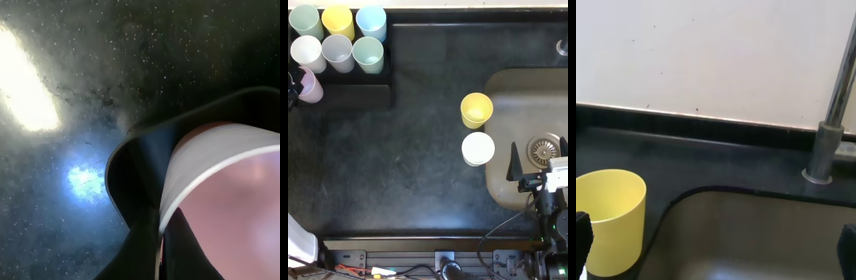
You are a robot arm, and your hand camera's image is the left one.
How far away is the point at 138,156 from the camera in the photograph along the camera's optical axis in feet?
0.52

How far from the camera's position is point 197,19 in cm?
14.1

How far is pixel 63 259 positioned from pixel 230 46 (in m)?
0.16

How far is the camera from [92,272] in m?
0.06

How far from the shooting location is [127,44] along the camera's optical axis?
14.3 cm

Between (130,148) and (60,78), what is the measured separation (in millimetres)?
53

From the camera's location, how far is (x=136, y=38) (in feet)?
0.47

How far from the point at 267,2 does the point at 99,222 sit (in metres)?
0.15

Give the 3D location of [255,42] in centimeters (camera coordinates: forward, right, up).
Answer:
(14.6, 6.2, 5.2)

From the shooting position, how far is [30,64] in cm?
14.3

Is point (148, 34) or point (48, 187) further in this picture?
point (48, 187)

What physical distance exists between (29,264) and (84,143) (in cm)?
8.9

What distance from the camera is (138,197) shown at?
166 mm

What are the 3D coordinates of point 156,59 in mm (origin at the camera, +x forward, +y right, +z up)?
(146, 9, 43)

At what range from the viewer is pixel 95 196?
0.17 metres

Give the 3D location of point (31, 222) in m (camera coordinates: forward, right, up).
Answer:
(0.169, -0.066, -0.050)

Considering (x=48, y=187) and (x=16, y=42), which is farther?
(x=48, y=187)

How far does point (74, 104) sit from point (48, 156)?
0.113ft

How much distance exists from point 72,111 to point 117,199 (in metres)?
0.06

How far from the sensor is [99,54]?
14.3 cm
